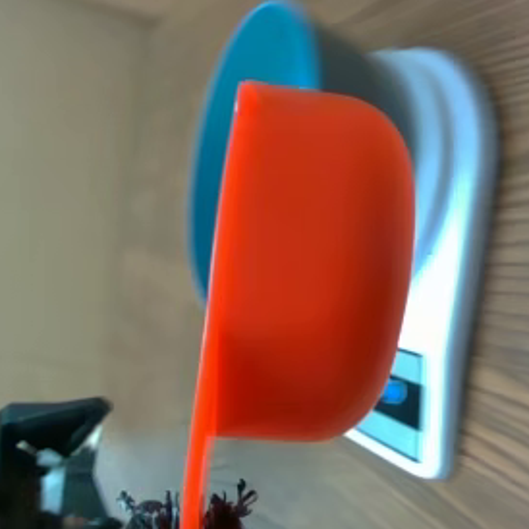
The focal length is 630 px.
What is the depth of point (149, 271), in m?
0.927
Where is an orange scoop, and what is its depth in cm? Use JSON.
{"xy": [311, 259], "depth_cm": 9.2}
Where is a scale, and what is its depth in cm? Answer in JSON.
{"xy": [406, 431], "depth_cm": 31.8}
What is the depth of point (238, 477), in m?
0.552
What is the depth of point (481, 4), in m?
0.321
